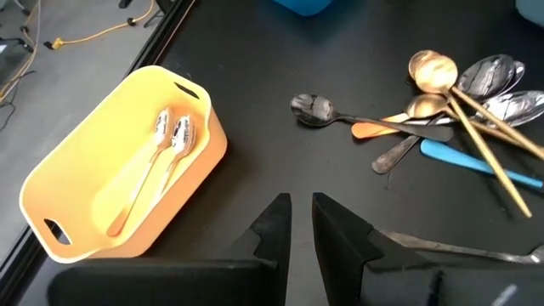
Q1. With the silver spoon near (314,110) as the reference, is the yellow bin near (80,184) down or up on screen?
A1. Down.

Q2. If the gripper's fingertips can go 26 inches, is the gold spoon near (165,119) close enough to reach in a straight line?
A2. Yes.

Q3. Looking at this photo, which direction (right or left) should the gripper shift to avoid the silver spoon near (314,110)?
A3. Left.

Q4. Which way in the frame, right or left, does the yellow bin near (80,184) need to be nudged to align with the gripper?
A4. Right.

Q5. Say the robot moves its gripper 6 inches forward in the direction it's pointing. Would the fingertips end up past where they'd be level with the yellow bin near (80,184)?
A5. No.

